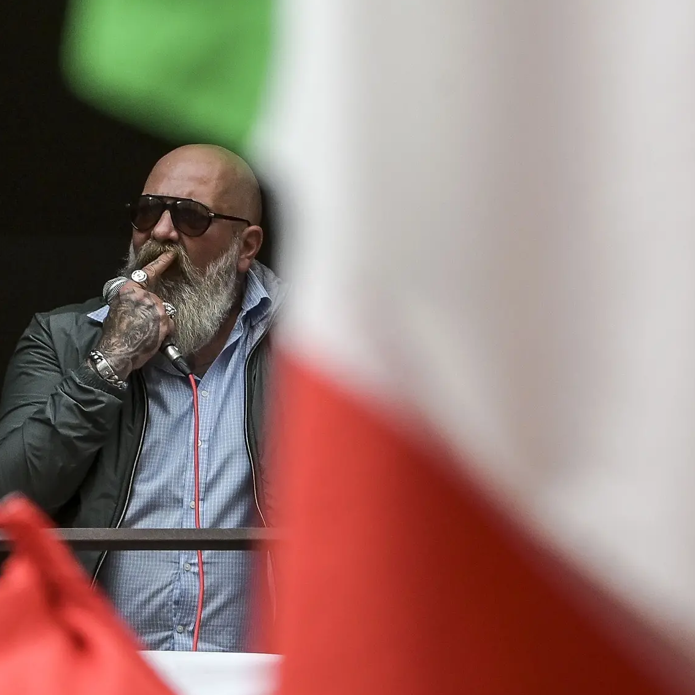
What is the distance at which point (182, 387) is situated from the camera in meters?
10.1

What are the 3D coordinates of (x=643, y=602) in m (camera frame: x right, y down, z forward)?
(0.13, 0.12, 2.36)

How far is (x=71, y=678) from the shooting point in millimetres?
5942

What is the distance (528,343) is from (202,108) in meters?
0.35

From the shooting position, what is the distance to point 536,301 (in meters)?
2.45

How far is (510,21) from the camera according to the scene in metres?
2.50

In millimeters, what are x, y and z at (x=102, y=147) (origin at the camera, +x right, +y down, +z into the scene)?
(-993, -809, 20901)

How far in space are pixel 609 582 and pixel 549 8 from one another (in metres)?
0.31

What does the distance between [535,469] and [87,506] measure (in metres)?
7.43

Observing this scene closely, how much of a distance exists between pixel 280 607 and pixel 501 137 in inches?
15.1

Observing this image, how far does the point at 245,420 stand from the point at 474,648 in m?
7.66

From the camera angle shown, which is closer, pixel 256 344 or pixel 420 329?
pixel 420 329

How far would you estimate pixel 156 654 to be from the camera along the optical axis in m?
6.51

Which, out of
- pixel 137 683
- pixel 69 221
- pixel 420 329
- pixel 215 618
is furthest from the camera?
pixel 69 221

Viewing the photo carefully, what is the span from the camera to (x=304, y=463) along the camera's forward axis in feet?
8.75

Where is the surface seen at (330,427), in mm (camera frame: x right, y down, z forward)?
(-9, 40, 2603)

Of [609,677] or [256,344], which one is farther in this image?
[256,344]

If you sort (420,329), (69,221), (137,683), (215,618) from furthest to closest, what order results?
(69,221), (215,618), (137,683), (420,329)

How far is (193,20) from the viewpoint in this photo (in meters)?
2.74

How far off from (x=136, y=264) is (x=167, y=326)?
238 millimetres

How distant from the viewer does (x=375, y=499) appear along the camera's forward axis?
261cm

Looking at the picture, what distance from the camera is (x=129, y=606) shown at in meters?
10.0

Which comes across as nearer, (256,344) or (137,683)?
(137,683)
